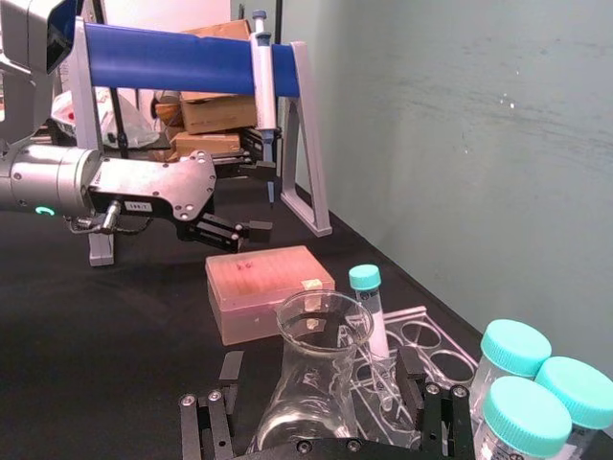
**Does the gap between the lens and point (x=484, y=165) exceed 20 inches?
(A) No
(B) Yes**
(B)

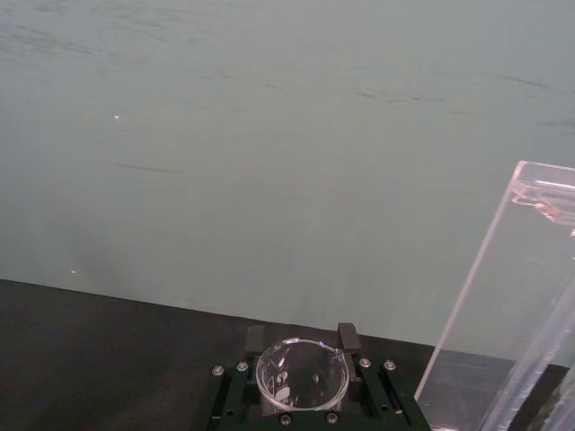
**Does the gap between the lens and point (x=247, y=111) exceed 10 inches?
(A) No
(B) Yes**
(B)

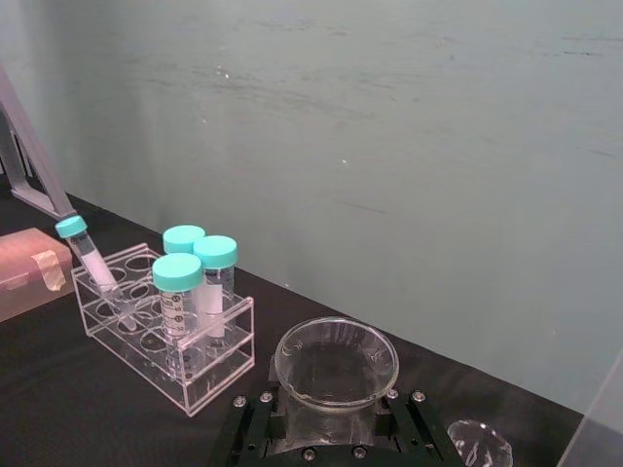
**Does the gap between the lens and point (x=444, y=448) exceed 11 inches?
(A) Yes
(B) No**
(B)

